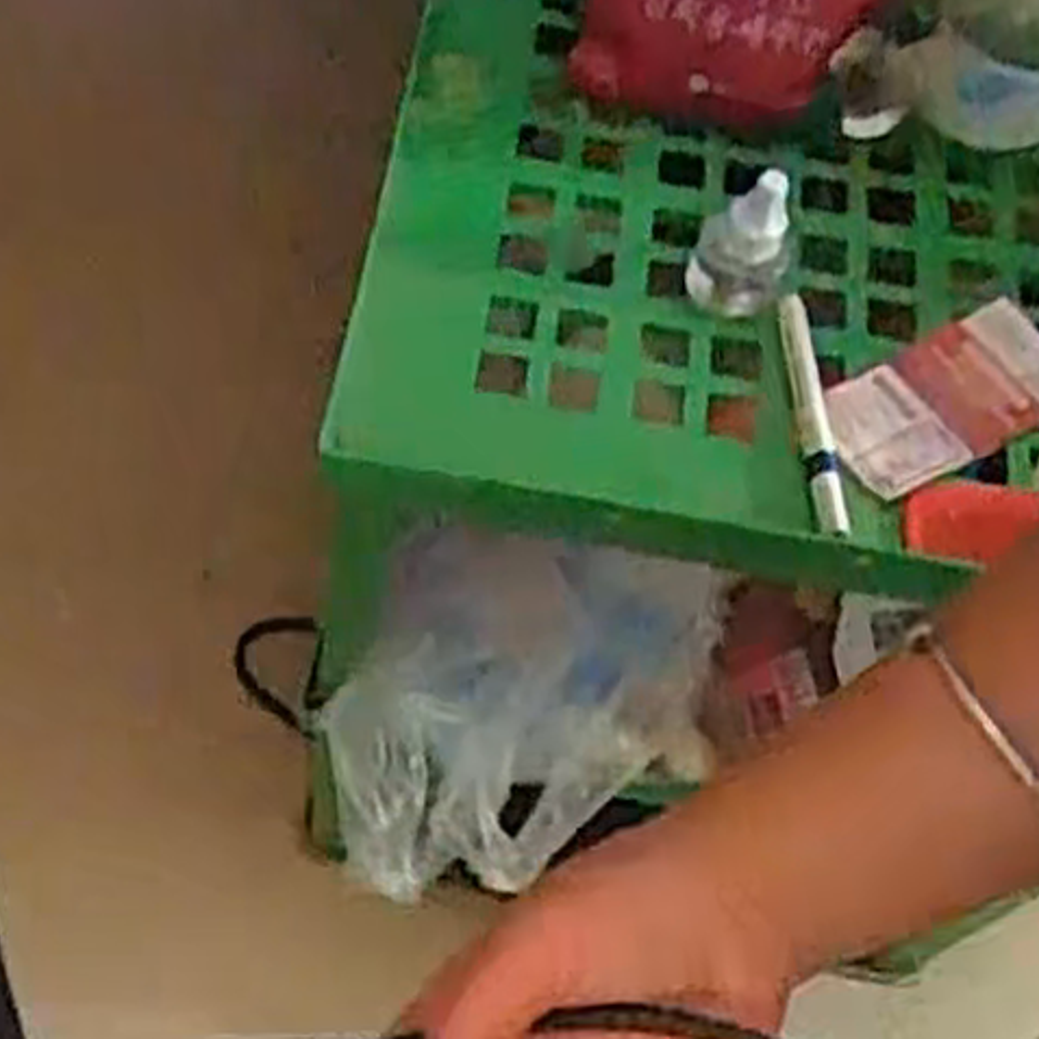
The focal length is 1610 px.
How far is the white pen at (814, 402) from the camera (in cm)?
75.1
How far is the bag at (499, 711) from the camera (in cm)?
90.1
